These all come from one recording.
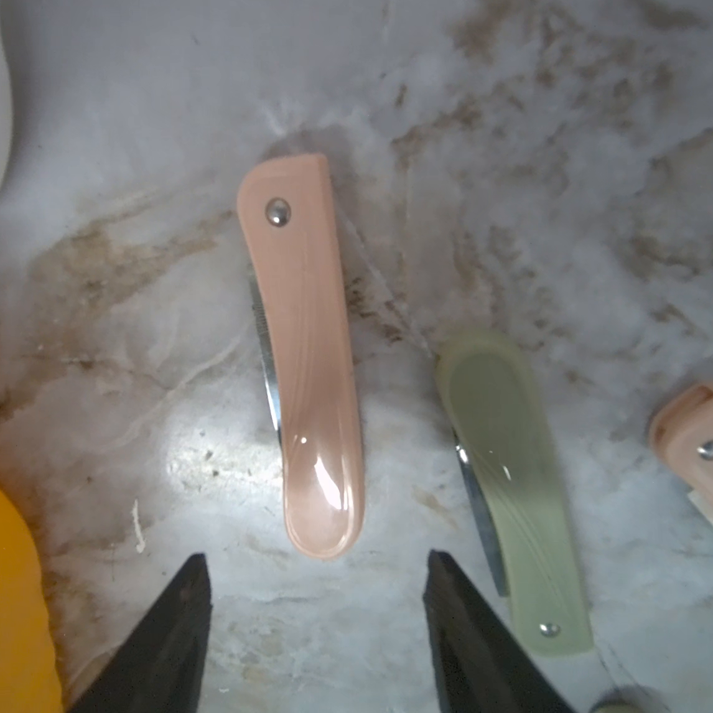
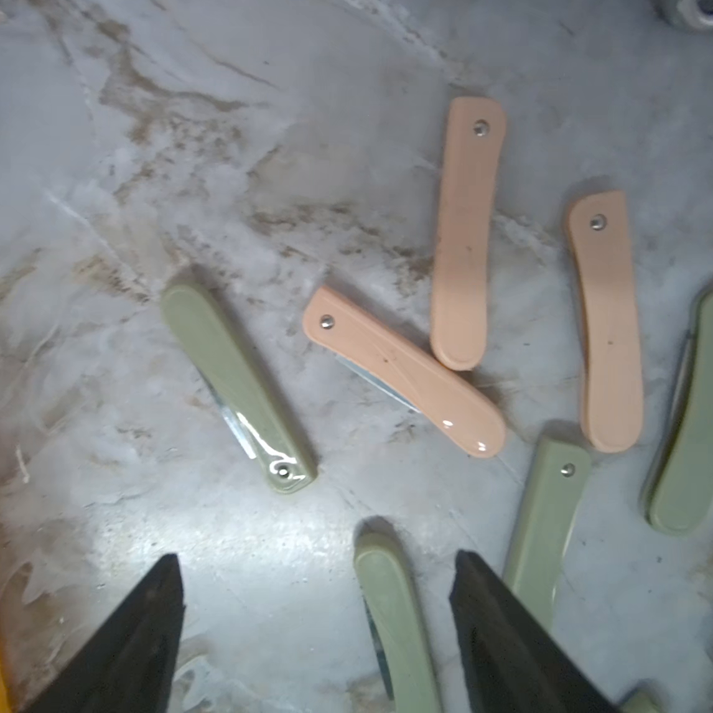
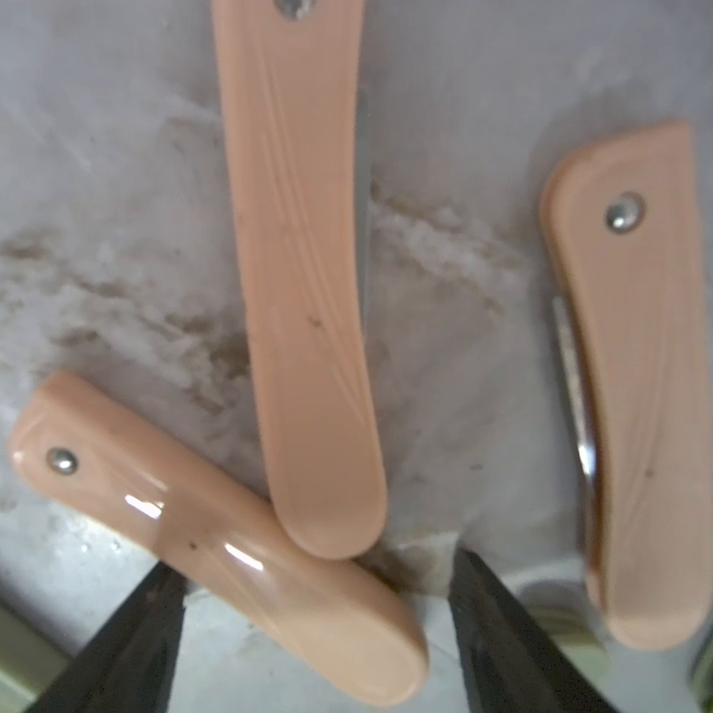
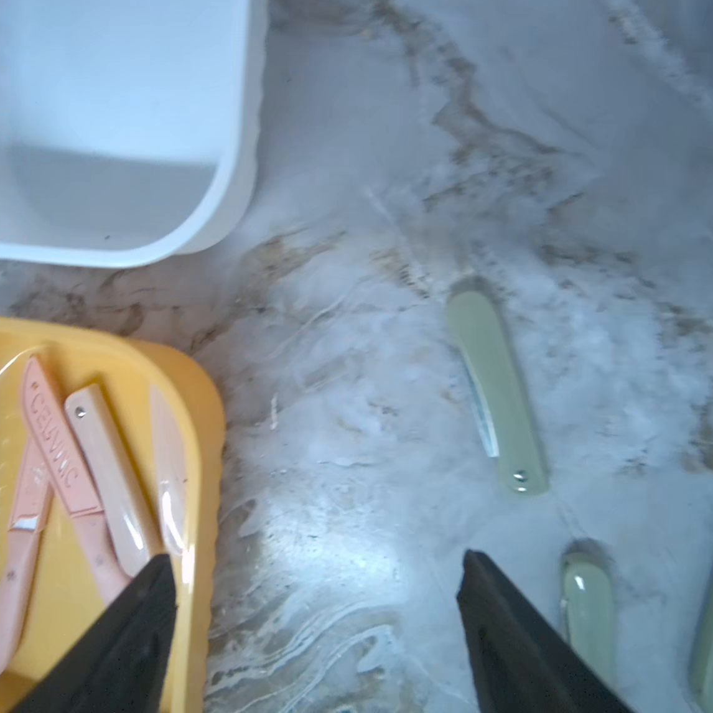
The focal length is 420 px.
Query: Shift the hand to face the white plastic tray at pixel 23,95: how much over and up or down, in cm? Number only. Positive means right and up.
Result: (-16.4, 9.6)
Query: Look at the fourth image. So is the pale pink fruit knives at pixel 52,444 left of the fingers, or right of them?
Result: left
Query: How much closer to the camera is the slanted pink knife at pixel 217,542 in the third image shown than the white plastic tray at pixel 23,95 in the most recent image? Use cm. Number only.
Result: 14.4
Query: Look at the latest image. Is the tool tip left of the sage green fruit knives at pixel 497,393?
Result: Yes
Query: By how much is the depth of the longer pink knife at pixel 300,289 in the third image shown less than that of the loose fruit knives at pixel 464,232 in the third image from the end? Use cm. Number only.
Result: 9.6
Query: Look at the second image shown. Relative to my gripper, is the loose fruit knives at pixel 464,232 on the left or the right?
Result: right
